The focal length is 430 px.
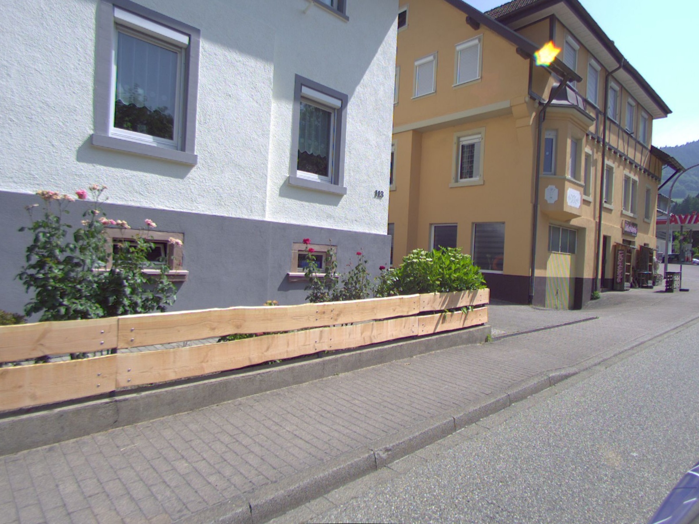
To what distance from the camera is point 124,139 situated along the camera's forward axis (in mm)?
5313

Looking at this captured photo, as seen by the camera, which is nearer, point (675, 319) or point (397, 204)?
point (675, 319)

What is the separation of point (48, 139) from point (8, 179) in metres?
0.58

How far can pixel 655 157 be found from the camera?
21224 millimetres

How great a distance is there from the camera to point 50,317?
360 centimetres

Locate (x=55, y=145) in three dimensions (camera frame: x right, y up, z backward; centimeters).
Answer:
(-332, 127, -492)

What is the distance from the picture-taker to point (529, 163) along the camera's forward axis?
42.1 ft

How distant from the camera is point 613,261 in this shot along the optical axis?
17.7 meters

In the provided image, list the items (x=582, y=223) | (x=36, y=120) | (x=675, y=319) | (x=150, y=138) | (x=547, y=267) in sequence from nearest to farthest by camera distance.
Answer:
(x=36, y=120) < (x=150, y=138) < (x=675, y=319) < (x=547, y=267) < (x=582, y=223)

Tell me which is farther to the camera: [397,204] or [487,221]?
[397,204]

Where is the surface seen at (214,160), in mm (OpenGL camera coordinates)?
(-1922, 1395, -6170)

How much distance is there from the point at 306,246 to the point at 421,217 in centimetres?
904

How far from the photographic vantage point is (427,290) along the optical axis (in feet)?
20.9

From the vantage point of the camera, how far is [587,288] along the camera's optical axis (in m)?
15.9

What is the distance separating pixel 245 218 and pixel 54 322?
11.8 feet

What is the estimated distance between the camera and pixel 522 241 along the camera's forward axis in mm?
12942

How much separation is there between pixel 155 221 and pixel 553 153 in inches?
466

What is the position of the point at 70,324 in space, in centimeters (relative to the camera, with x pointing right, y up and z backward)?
(-200, -43, -312)

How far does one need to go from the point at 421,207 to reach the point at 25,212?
12698 millimetres

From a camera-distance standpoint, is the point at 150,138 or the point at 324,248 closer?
the point at 150,138

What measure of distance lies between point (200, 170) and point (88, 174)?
138 cm

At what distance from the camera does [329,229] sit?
7.74m

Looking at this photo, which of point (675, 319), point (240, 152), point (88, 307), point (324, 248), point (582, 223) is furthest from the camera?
point (582, 223)
